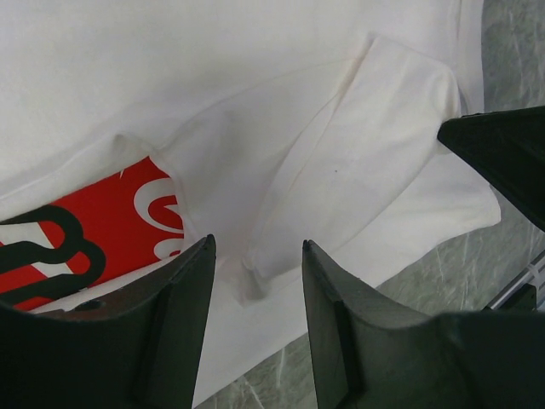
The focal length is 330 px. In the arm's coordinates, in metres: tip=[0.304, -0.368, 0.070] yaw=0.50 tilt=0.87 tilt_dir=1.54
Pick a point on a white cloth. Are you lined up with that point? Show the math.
White cloth: pixel (209, 87)
Going straight down, the gripper lands at: (214, 223)
Offset right in the image ≈ -0.004 m
Offset up in the image ≈ 0.076 m
Image right, in the arm's axes = (cos(yaw), sin(yaw)) = (cos(0.50), sin(0.50)) = (0.878, 0.479)
Image up, in the arm's axes = (-sin(yaw), cos(yaw)) = (-0.479, 0.878)
Move = offset right × image right + offset up × image up = -0.004 × (0.878, 0.479) + 0.076 × (-0.479, 0.878) = (-0.040, 0.065) m
Goal = tip + move = (0.304, -0.368) + (-0.040, 0.065) = (0.264, -0.303) m
Length of the move = √((-0.040)² + 0.065²) = 0.076 m
Lined up (within 0.02 m)? 0.076 ≥ 0.02, so no
